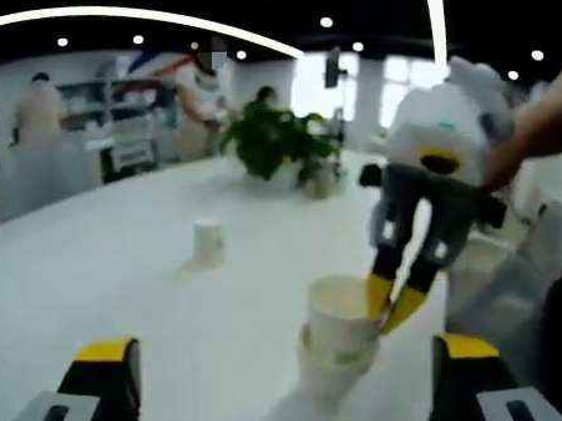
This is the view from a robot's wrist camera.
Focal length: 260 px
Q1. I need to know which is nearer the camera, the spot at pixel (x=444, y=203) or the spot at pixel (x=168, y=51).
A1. The closer one is the spot at pixel (x=444, y=203).

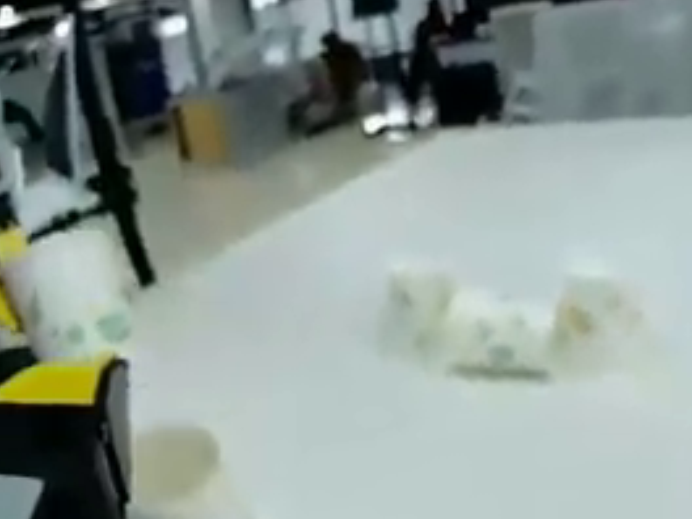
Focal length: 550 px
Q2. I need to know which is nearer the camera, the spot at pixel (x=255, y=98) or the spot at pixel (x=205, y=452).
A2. The closer one is the spot at pixel (x=205, y=452).

